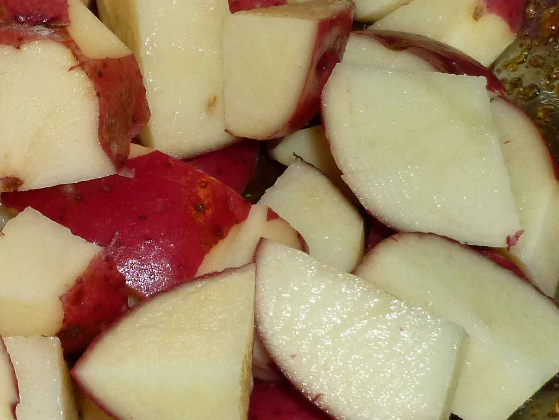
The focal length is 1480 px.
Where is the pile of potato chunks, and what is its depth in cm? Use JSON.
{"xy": [82, 181], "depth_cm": 27.3}
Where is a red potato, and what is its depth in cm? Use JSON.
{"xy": [6, 92], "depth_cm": 26.5}
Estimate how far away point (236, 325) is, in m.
0.258
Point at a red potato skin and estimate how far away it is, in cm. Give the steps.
Pixel: (144, 217)
Edge pixels: (3, 200), (240, 223)
Span in the image = √((240 - 3)² + (223 - 200)²) = 238 px
True span ≈ 4.4 cm
Depth = focal length × true span / span in the image = 1480 × 4.4 / 238 = 27.4 cm
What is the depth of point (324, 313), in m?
0.264
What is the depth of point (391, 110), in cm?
28.5
